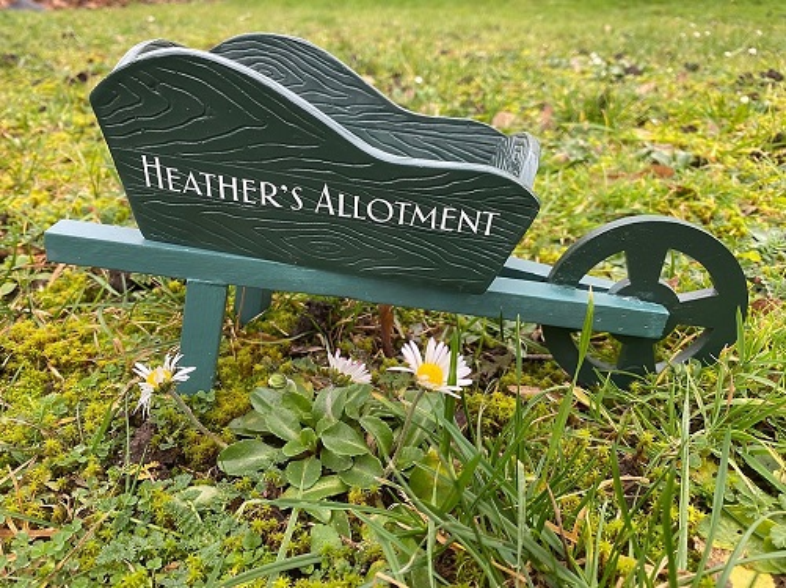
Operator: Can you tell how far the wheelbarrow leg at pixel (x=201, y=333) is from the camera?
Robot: 37.5 centimeters
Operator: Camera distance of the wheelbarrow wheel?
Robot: 38.3 centimeters
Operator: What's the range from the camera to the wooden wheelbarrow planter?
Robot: 35.5 centimeters
